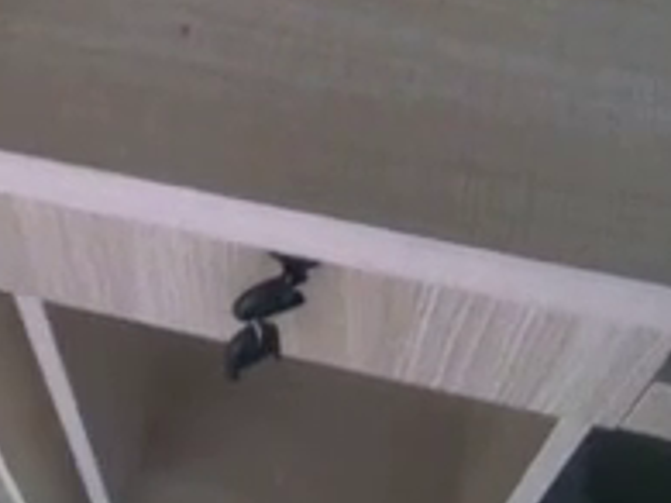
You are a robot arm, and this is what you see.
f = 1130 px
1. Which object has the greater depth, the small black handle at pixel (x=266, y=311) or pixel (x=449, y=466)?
pixel (x=449, y=466)
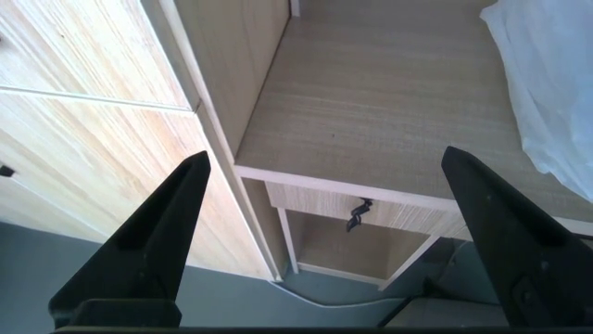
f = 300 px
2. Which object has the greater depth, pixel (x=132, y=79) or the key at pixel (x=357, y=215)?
key at pixel (x=357, y=215)
